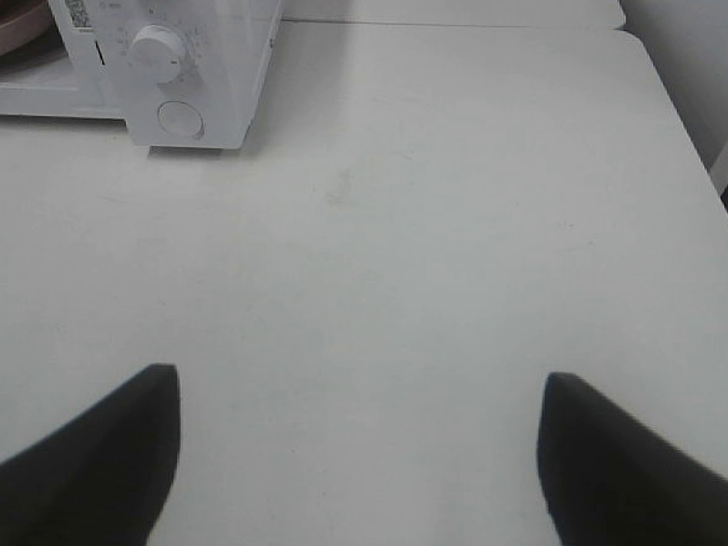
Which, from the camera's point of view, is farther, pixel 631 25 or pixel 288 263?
pixel 631 25

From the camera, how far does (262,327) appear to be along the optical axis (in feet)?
1.388

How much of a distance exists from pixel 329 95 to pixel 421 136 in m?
0.105

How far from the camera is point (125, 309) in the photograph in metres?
0.434

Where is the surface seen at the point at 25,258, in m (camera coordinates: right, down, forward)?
(-0.250, -0.011, 0.464)

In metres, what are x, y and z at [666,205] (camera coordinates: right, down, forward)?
(0.240, -0.054, 0.496)

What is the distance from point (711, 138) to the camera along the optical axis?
61.0cm

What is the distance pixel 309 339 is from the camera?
416 mm

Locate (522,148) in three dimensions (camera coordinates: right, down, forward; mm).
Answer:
(139, -108, 541)

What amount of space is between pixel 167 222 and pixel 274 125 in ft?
0.466

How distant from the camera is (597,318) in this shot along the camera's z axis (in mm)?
426

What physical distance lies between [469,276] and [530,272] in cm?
4.4

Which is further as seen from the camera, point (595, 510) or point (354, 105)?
point (354, 105)

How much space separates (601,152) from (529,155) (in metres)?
0.062

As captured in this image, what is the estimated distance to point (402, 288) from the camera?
0.443 meters

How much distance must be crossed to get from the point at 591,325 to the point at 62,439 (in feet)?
1.275

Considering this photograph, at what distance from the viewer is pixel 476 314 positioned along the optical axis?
1.404ft

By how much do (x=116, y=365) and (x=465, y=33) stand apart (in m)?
0.489

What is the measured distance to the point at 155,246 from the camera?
472mm

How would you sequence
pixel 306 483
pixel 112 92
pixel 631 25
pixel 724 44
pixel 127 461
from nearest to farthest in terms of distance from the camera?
pixel 127 461 → pixel 306 483 → pixel 112 92 → pixel 724 44 → pixel 631 25

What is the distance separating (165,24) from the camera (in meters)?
0.434

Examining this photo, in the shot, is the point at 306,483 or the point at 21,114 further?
the point at 21,114

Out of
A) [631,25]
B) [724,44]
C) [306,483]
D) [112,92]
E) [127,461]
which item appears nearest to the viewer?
[127,461]
